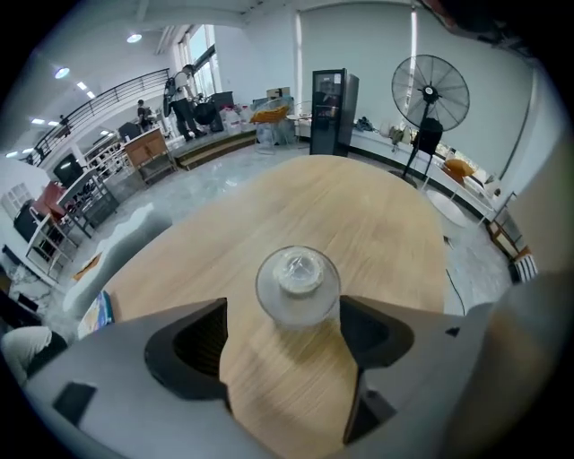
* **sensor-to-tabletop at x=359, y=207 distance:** 27 centimeters
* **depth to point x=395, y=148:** 147 centimeters
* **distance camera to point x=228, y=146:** 209 centimeters
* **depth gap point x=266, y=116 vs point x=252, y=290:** 133 centimeters
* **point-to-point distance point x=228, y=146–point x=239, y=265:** 263 centimeters
